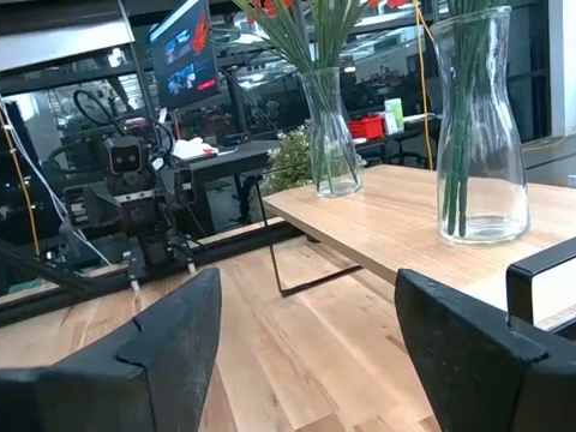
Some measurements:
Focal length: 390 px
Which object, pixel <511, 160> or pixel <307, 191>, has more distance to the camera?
pixel <307, 191>
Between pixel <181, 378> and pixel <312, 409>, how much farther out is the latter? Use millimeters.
272 millimetres
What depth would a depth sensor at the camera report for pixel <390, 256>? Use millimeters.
271 millimetres
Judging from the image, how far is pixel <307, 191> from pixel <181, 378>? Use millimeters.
440 millimetres
